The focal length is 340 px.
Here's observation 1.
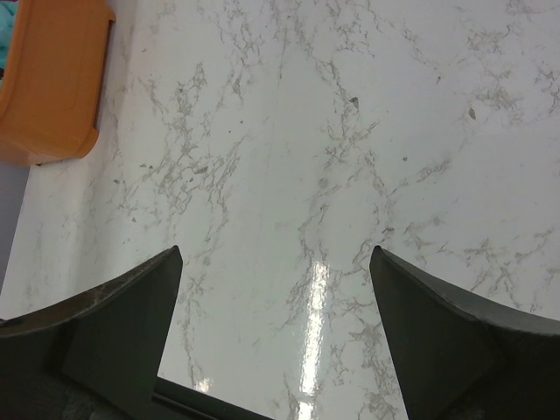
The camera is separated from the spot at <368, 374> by 0.36 m.
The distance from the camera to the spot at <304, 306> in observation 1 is 0.40 m.
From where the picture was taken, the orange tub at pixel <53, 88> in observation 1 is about 0.55 m away.
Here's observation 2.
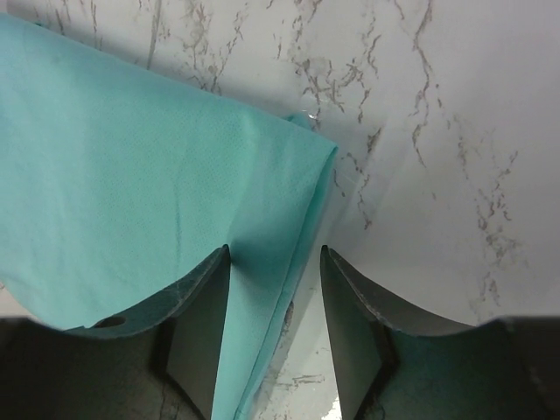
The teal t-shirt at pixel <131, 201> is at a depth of 0.17 m.
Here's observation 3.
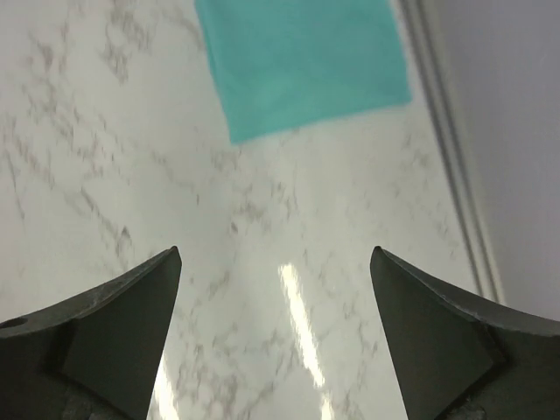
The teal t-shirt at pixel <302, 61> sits 0.43 m from the camera.
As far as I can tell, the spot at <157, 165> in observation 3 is 0.41 m from the camera.
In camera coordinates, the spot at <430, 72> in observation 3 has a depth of 0.45 m.
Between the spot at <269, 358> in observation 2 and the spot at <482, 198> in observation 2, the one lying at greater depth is the spot at <269, 358> in observation 2.
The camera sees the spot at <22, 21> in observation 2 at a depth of 0.18 m.
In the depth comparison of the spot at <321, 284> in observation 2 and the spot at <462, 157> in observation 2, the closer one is the spot at <462, 157> in observation 2.
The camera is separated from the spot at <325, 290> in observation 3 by 0.42 m.
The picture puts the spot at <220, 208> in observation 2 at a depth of 0.15 m.
